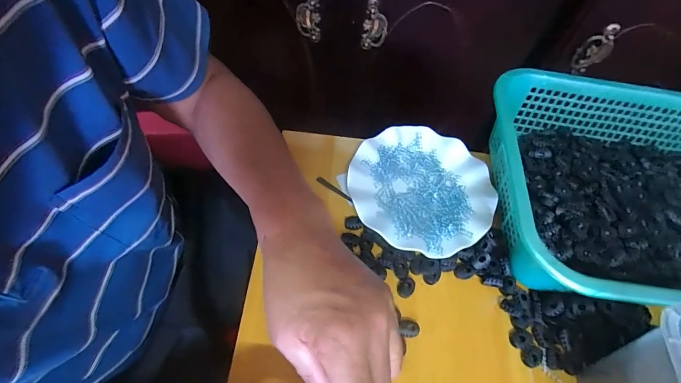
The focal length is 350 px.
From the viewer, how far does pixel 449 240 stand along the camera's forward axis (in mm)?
405

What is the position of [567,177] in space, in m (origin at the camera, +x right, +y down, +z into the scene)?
(0.291, -0.018, 0.450)

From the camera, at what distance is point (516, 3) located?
0.53m

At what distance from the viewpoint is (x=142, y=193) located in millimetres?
307

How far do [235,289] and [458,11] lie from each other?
53.8cm

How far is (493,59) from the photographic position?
60.6cm

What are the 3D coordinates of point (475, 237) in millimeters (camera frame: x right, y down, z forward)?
(159, 54, 412)

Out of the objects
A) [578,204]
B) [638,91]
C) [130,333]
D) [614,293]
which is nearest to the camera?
[614,293]

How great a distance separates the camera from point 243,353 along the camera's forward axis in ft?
1.14

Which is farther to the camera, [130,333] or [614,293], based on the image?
[130,333]

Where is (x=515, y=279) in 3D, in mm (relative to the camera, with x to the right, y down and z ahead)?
(198, 99, 398)

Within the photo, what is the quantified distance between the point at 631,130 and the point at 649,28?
0.523 feet

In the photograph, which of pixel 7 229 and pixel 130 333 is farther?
pixel 130 333

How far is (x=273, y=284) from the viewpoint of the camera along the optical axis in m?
0.22

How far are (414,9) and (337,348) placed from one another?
547 mm

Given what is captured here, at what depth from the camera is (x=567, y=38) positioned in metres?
0.56

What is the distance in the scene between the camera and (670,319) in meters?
0.25

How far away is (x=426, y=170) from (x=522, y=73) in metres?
0.17

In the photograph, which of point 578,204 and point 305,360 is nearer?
point 305,360

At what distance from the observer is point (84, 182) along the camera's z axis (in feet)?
0.83

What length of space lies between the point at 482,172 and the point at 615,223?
0.496ft

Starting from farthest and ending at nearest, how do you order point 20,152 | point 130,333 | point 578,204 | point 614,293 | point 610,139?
point 610,139 → point 578,204 → point 130,333 → point 614,293 → point 20,152

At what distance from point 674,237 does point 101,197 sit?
0.58 metres
